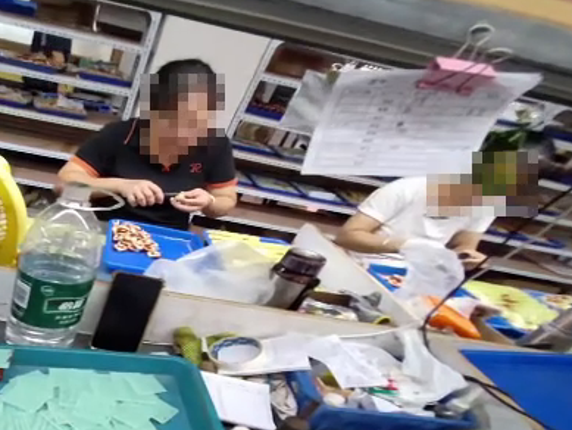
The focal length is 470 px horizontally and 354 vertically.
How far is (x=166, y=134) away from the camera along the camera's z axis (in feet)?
4.23

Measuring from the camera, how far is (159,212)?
1.46m

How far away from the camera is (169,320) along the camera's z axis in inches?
27.53

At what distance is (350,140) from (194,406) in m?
0.43

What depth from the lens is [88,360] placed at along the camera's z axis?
1.911 feet

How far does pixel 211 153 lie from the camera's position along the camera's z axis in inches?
56.35

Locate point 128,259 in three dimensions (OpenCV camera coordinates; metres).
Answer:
(-0.331, 0.111, 1.026)

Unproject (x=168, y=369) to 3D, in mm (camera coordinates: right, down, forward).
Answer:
(-148, 286, 631)

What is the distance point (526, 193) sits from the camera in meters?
3.29

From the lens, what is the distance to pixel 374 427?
68.5 centimetres

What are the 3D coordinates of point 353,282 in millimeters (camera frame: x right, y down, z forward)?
(139, 188, 1096)

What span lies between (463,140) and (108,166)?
1058mm

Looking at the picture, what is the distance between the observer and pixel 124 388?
0.55m

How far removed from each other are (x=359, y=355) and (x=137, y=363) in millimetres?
361

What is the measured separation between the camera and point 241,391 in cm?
64.9
